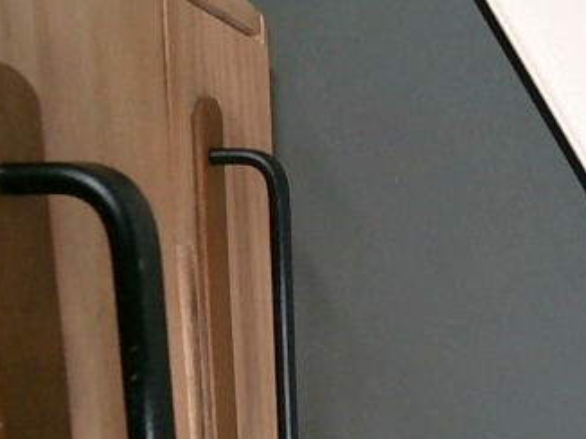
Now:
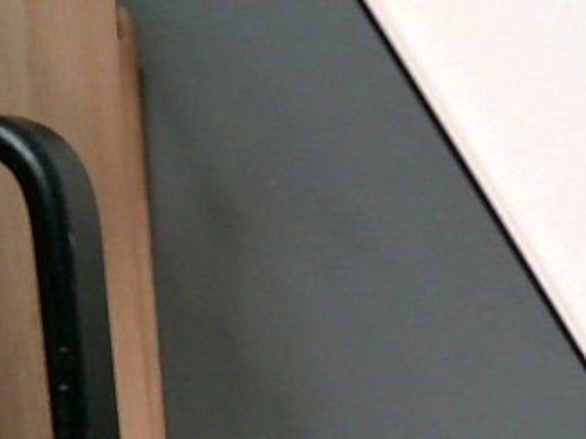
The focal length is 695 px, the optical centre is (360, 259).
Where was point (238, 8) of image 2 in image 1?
[366, 13]
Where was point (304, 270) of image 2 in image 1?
[420, 260]
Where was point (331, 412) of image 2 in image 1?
[440, 393]
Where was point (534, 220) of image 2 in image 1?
out of view
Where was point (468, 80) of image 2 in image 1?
[583, 85]
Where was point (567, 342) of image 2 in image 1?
out of view
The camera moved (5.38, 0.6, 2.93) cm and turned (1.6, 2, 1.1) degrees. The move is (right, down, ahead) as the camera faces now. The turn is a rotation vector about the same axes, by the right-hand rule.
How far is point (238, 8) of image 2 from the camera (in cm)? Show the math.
Match in image 1: (366, 13)
Lens distortion: small
With the camera's turn undone = (366, 13) rotated by (-1.6, -2, -1.1) degrees = (337, 35)
Parallax in x = 337 - 238 = 99 px
Pixels from centre = 337 - 360 = -23 px
Depth = (focal length * move right - pixels from centre * move ahead) / parallax = (695 * 5.38 - (-23) * 2.93) / 99 = (3739.1 - (-67.39)) / 99 = 3806.49 / 99 = 38.4 cm
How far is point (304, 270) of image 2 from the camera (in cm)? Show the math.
Match in image 1: (420, 260)
Lens distortion: small
With the camera's turn undone = (420, 260) rotated by (-1.6, -2, -1.1) degrees = (396, 278)
Parallax in x = 396 - 304 = 92 px
Pixels from centre = 396 - 360 = 36 px
Depth = (focal length * move right - pixels from centre * move ahead) / parallax = (695 * 5.38 - 36 * 2.93) / 92 = (3739.1 - 105.48) / 92 = 3633.62 / 92 = 39.5 cm
